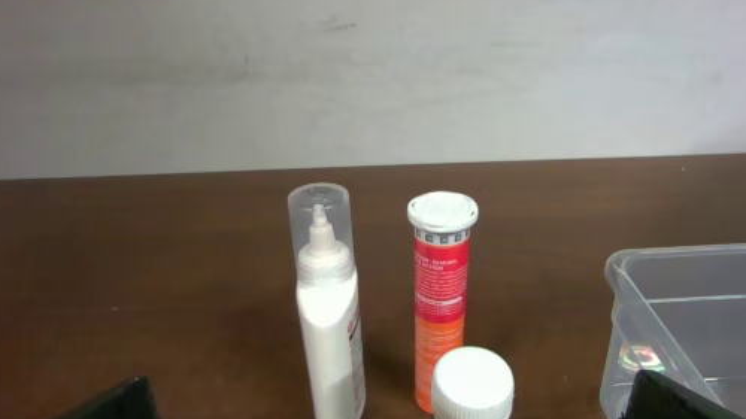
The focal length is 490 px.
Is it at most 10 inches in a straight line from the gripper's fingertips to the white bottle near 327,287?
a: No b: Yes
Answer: b: Yes
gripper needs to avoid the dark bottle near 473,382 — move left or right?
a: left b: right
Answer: a: left
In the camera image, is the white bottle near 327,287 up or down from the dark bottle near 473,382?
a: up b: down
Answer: a: up
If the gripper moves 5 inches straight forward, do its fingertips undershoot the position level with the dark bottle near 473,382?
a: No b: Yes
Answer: a: No
